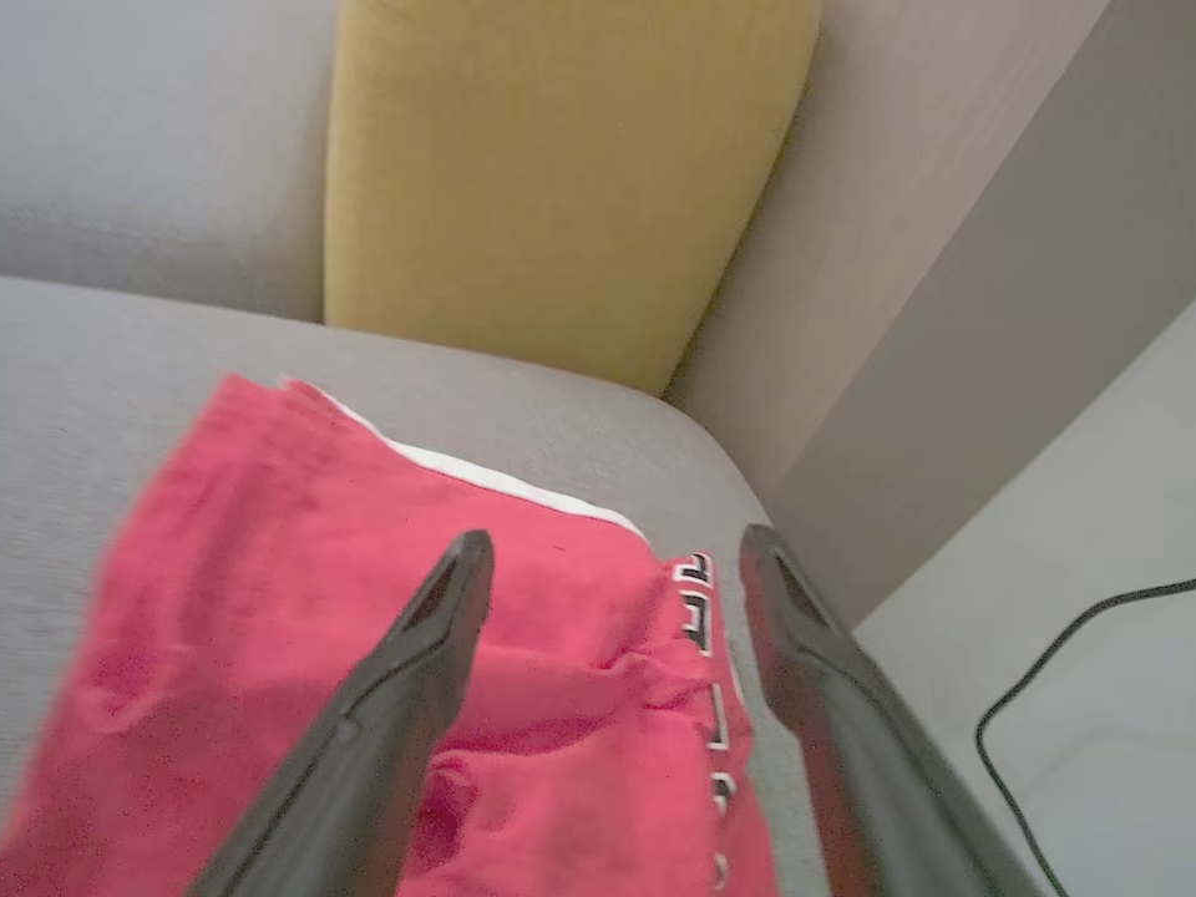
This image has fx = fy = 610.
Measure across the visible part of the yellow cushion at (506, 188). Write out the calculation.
Physical size ≈ 31.1 cm
Edge pixels: (327, 184), (757, 196)
Size in pixels = √((757 - 327)² + (196 - 184)²) = 430 px
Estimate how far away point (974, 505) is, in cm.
56.5
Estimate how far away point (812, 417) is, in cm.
43.9
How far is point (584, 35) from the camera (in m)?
0.36
